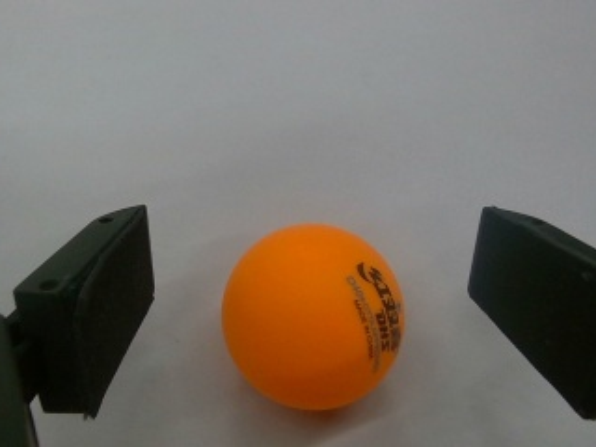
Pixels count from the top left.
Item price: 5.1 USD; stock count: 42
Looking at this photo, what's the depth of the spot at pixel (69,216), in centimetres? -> 12.2 cm
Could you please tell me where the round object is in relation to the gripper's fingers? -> The orange ball is between the two black gripper fingers.
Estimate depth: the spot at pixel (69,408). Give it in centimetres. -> 6.4 cm
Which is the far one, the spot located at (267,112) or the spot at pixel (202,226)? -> the spot located at (267,112)
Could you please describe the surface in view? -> A plain, pale grey or white surface.
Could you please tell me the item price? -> 5.1 USD
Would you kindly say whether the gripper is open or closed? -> It is open.
